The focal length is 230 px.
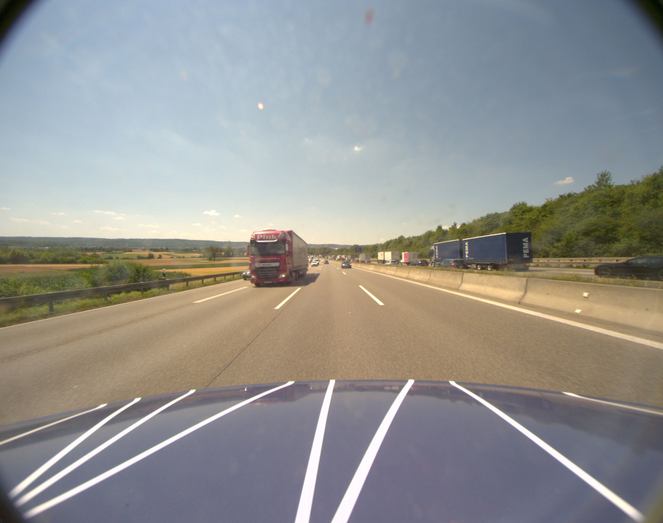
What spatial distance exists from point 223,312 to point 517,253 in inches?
1061

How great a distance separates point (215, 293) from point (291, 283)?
19.0ft

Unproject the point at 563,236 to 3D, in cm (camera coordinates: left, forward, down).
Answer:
(-3503, 3538, -420)

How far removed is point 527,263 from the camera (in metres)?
23.3

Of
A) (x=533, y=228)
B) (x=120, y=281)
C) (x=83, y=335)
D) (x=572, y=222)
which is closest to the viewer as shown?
(x=83, y=335)

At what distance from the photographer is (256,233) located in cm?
1572

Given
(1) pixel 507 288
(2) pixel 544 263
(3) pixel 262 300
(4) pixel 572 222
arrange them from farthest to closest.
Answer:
(4) pixel 572 222, (2) pixel 544 263, (3) pixel 262 300, (1) pixel 507 288

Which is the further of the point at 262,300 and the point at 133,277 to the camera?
the point at 133,277

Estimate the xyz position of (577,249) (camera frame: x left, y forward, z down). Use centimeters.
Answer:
(-3597, 3425, -213)

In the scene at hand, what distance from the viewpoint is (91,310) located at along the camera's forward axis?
9153 millimetres

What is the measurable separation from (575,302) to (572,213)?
48593mm

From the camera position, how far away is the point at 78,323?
7.29 metres

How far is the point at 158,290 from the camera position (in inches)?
598

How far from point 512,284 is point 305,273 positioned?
68.2 feet

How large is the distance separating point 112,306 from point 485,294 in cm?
1537

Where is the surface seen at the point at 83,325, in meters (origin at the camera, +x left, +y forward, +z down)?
(7.58, 7.06, 1.85)

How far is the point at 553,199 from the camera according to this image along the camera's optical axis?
56.4 meters

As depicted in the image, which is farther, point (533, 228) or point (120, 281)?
point (533, 228)

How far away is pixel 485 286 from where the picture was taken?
8.99 meters

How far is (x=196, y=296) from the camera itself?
503 inches

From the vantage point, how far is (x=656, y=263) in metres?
13.4

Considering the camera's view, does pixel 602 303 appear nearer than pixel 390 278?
Yes

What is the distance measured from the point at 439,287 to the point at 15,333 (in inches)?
615
